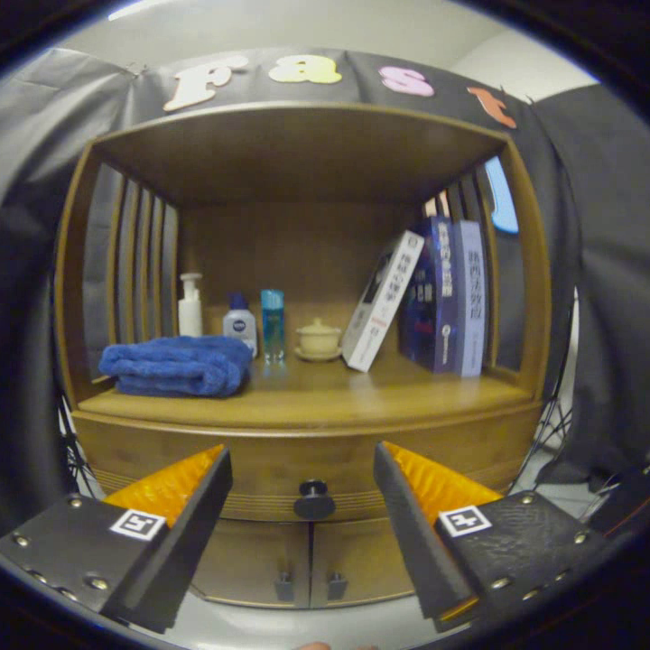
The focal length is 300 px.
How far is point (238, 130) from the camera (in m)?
0.276
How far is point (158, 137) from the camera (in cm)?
25.6
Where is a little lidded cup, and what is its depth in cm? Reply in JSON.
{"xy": [320, 338], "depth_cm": 49.0}
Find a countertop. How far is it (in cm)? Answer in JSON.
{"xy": [344, 388], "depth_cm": 34.7}
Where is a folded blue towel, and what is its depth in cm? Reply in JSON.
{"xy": [178, 365], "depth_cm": 30.2}
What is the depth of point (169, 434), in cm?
24.8
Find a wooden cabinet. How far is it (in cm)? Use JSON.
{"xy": [82, 271], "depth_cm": 27.0}
